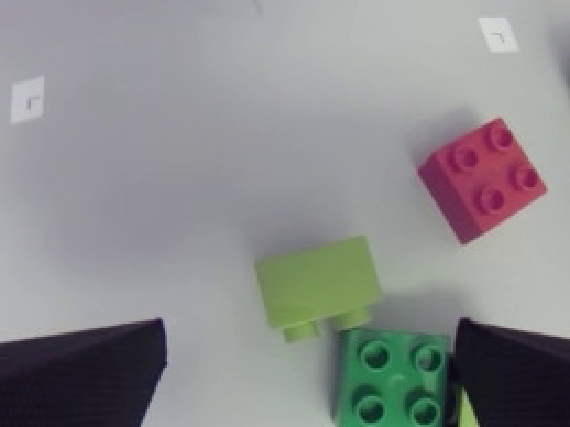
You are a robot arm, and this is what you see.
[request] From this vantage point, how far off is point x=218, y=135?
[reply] ~177 mm
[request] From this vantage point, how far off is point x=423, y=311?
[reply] ~163 mm
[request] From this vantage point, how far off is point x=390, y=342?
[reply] ~141 mm
